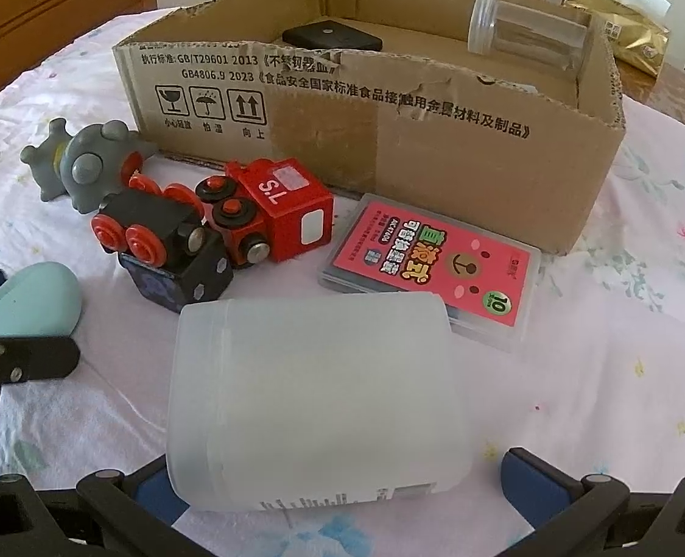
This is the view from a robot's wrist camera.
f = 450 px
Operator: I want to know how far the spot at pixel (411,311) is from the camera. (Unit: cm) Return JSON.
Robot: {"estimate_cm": 13.5}
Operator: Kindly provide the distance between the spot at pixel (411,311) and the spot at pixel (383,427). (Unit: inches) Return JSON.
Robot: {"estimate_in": 1.5}
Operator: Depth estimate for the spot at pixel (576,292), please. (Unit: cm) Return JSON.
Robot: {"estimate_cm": 18.8}
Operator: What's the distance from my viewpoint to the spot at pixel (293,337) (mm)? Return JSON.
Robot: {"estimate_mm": 129}
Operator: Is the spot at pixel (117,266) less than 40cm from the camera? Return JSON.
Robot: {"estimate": true}
